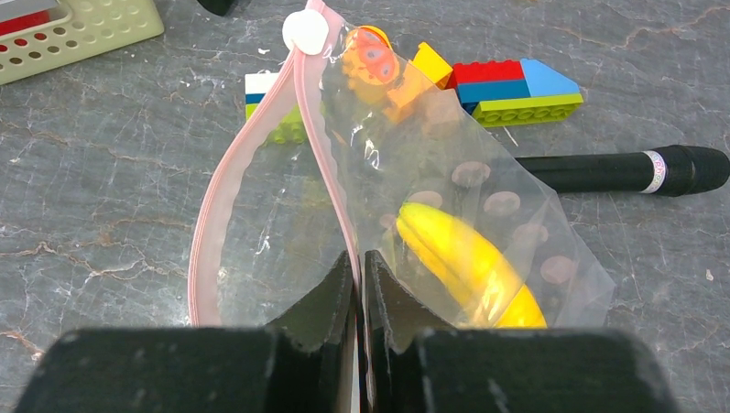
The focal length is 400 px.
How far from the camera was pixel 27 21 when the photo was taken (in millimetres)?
303

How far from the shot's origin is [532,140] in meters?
0.370

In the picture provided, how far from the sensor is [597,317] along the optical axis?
12.70 inches

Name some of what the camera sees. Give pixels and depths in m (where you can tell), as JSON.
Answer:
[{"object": "zip-top bag", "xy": [455, 167]}, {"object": "banana", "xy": [463, 261], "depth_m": 0.291}, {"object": "white slider", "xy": [304, 33], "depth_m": 0.144}, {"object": "zipper", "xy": [212, 222]}]

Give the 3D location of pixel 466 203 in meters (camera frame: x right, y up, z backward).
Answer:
(0.083, 0.002, -0.322)

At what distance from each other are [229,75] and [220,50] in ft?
0.095

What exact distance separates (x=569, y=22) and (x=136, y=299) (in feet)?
1.599

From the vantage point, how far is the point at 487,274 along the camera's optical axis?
0.948ft

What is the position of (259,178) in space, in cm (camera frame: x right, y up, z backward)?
(-8.9, 2.4, -33.6)

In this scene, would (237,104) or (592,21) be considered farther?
(592,21)

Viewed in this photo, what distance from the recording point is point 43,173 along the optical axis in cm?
32.4

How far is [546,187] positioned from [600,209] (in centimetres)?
6.5

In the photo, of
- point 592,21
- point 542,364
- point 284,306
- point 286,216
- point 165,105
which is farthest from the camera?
point 592,21

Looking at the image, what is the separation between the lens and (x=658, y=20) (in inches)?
16.89

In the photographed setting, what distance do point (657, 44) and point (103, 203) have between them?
0.558 metres

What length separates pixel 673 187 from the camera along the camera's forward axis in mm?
334

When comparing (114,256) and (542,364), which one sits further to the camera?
(114,256)

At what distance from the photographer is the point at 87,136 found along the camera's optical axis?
0.336 metres
